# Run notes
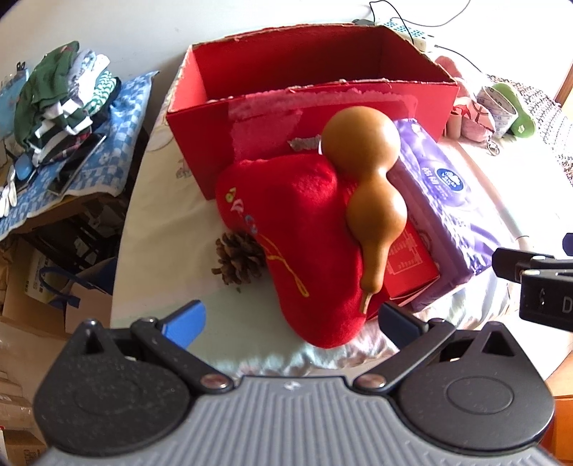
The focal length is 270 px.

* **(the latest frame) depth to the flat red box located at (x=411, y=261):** 167 millimeters
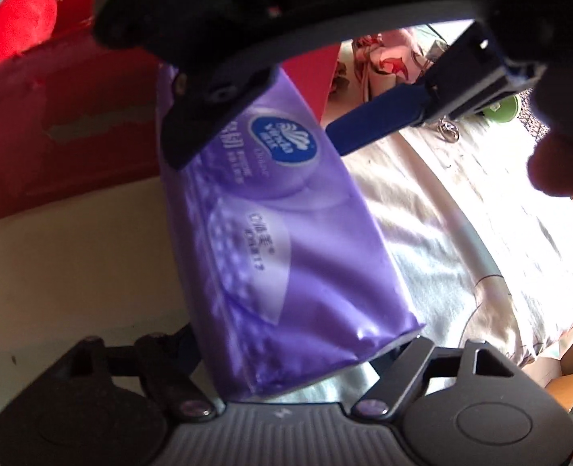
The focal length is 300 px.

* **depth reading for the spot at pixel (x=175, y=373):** 71 millimeters
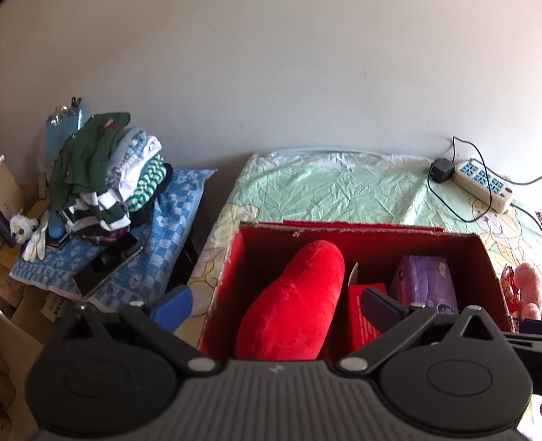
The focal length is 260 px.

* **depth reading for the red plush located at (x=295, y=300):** 190 millimeters
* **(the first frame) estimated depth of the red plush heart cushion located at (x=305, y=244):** 162 millimeters
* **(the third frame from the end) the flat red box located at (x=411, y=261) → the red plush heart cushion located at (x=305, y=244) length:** 73 millimeters
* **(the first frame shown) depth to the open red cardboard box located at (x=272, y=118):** 216 millimeters
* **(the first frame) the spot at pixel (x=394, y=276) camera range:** 163 millimeters
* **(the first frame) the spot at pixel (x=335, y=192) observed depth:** 162 millimeters
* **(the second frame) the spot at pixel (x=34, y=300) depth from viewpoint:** 135 millimeters
